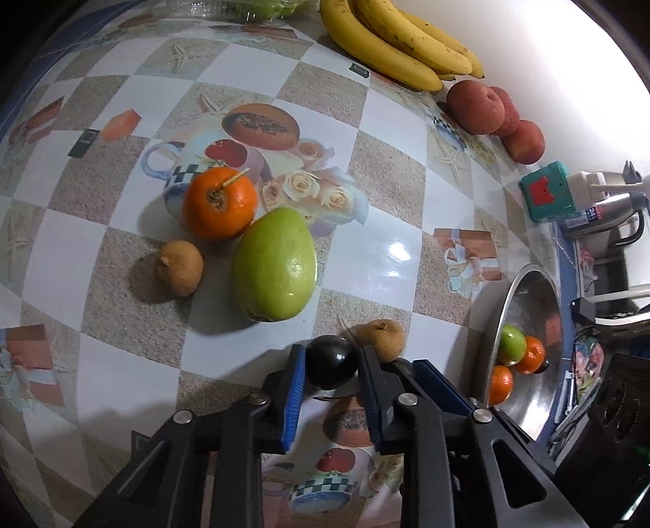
1. Which piece, left or right, would the green mango land in if the picture were sliced top to bottom at a point between the green mango and the brown longan?
Left.
2. Which way, right or left, would the brown longan travel in the picture if someone kicked it straight away from the green mango?
Right.
